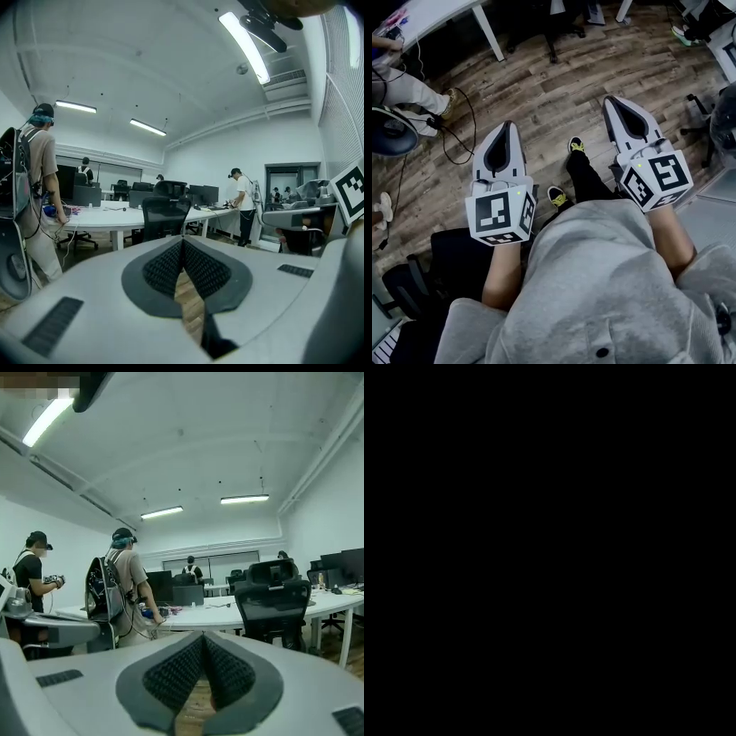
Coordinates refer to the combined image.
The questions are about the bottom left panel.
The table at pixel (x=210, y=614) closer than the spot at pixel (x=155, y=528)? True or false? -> True.
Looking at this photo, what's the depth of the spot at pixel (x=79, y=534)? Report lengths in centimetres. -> 330.1 cm.
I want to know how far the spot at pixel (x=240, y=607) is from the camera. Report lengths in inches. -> 32.5 in.
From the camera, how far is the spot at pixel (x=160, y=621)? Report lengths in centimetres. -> 106.8 cm.
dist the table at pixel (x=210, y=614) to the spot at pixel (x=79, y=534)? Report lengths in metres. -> 3.845 m.
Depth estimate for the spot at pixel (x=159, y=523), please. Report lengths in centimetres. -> 520.5 cm.
